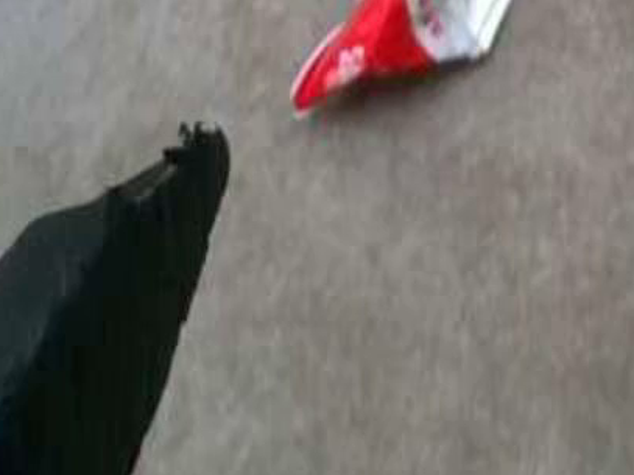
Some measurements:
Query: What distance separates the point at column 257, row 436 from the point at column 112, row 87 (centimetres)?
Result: 23.4
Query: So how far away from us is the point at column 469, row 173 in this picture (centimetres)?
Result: 36.5
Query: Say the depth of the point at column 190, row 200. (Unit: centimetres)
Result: 11.7
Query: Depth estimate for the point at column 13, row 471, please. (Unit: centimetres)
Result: 8.0
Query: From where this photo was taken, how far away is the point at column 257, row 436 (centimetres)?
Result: 34.6
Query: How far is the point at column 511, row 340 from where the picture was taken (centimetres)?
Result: 31.5
